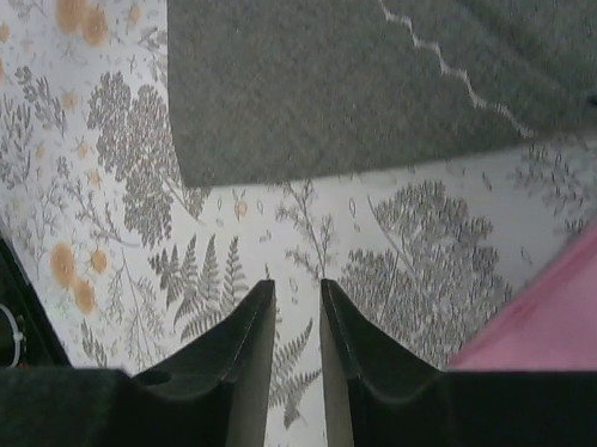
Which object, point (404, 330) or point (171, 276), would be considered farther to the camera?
point (171, 276)

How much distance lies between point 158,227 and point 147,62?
0.12 metres

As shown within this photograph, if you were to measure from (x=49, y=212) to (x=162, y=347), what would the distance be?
18.0 centimetres

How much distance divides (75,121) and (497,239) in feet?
1.13

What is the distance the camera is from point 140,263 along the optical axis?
0.35 m

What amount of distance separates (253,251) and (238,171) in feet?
0.17

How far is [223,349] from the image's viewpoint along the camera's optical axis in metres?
0.09

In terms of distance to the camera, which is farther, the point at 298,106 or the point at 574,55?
the point at 298,106

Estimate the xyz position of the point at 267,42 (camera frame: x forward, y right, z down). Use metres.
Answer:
(0.264, -0.017, -0.102)

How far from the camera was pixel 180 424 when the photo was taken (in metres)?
0.05

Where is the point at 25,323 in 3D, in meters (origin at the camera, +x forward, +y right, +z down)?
(0.442, -0.259, 0.095)

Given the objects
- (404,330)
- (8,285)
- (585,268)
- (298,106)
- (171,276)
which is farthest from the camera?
(8,285)

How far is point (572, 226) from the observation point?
0.19 m

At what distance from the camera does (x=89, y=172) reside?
1.265ft

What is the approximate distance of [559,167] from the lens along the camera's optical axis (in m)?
0.19

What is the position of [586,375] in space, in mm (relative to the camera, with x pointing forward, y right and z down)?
(34, 21, 11)

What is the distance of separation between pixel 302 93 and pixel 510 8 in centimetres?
10.7

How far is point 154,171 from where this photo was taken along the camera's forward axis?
339 mm

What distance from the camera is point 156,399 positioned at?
4.1 centimetres

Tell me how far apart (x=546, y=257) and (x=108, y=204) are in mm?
311

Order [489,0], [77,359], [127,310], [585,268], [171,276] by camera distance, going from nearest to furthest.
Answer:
[585,268], [489,0], [171,276], [127,310], [77,359]

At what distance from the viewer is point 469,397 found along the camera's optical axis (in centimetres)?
3.3

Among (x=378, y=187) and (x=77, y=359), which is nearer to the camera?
(x=378, y=187)
